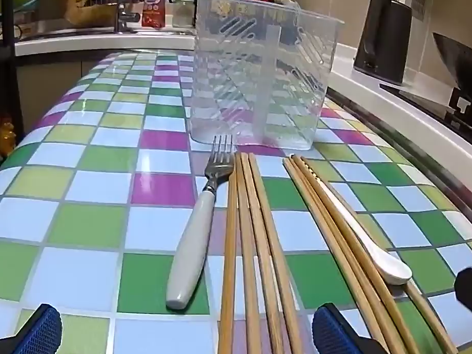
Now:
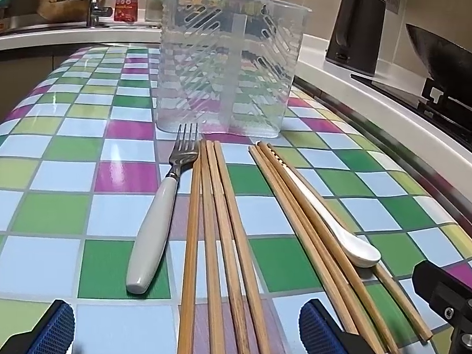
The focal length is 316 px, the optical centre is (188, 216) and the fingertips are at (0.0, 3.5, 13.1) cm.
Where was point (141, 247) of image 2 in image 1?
[180, 262]
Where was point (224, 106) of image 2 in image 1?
[257, 117]
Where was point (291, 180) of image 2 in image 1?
[324, 194]
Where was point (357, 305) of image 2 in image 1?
[388, 322]
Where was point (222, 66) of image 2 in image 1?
[255, 76]
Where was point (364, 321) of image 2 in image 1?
[394, 338]
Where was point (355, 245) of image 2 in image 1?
[387, 262]
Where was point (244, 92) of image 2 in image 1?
[277, 103]
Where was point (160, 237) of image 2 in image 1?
[199, 252]
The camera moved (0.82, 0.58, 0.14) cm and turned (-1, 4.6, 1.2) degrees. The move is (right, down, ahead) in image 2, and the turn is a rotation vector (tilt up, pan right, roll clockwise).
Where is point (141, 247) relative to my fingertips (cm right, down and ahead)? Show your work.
Same point in image 1: (180, 262)
Lens distortion: too large to triangulate
Estimated depth ~ 16.9 cm
Right of the camera = (x - centre x) * depth / focal length = (141 - 188) * 16.9 / 316 = -2.5 cm
Down from the camera = (y - centre y) * depth / focal length = (247 - 216) * 16.9 / 316 = 1.7 cm
From the fingertips = (right, down, depth) - fingertips = (-2.5, 1.7, 16.9) - (0.0, 3.5, 13.1) = (-2.5, -1.8, 3.8) cm
Is that point where the fingertips would close? no
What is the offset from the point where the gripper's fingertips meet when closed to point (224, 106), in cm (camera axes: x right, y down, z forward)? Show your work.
Same point in image 1: (257, 117)
Lens distortion: small
With the camera's turn undone = (257, 117) rotated by (1, -4.6, -1.2) degrees = (229, 111)
Disparity in x = 229 - 224 = 5 px, too small to triangulate
Estimated depth ~ 31.8 cm
Right of the camera ~ 3.8 cm
Down from the camera ~ -11.6 cm
From the fingertips = (right, down, depth) - fingertips = (3.8, -11.6, 31.8) - (0.0, 3.5, 13.1) = (3.8, -15.1, 18.7) cm
Is that point where the fingertips would close? no
